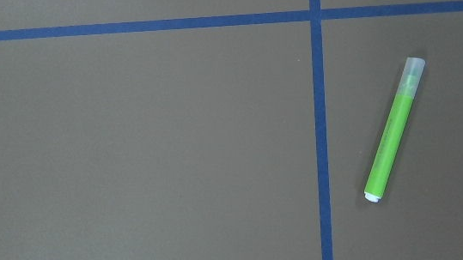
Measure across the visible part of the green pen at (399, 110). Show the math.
Physical size ≈ 13.5 cm
Endpoints: (370, 201), (417, 57)
Size in pixels = √((417 − 370)² + (201 − 57)²) = 151 px
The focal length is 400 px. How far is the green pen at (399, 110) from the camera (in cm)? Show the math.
Depth = focal length × physical size ÷ size in pixels = 400 × 13.5 ÷ 151 = 35.8 cm
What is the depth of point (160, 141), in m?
0.390
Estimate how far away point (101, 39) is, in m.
0.399
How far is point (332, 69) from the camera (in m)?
0.374
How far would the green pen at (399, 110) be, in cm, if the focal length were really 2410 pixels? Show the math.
Depth = focal length × physical size ÷ size in pixels = 2410 × 13.5 ÷ 151 = 215.5 cm
